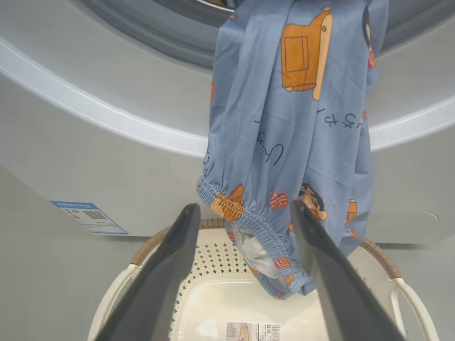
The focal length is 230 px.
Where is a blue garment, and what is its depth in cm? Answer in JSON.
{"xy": [289, 149], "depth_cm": 16.2}
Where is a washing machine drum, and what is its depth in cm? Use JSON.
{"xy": [174, 25], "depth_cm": 15.6}
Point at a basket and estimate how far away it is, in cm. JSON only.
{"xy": [222, 296], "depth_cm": 33.8}
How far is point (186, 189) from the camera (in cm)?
26.7
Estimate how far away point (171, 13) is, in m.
0.151
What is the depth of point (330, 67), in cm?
14.2
